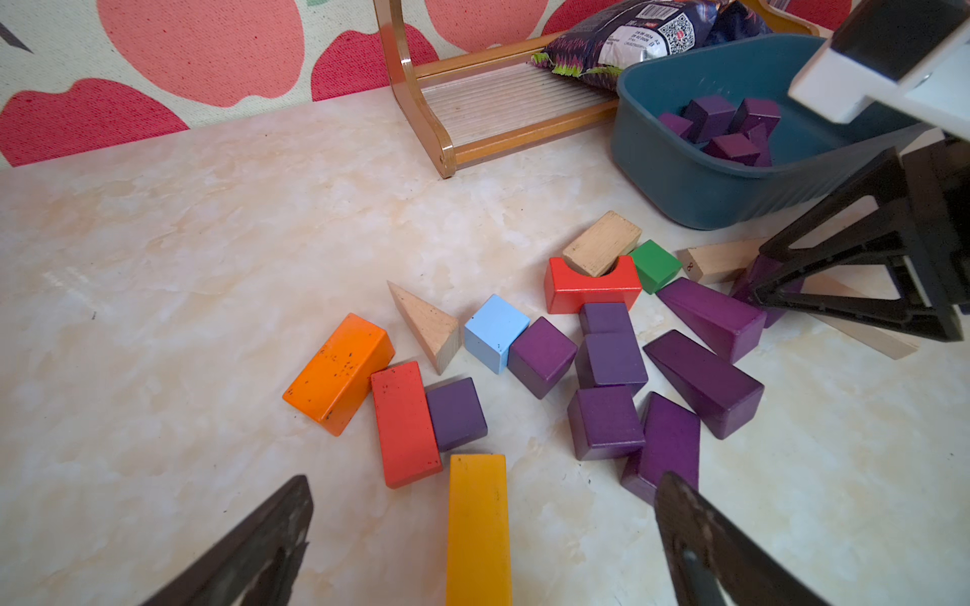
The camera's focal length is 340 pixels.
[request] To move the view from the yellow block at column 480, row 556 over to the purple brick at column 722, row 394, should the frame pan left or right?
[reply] right
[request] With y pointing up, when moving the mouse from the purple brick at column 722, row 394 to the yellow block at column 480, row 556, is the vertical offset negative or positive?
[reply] negative
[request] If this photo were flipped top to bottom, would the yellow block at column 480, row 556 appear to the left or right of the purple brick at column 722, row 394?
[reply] left
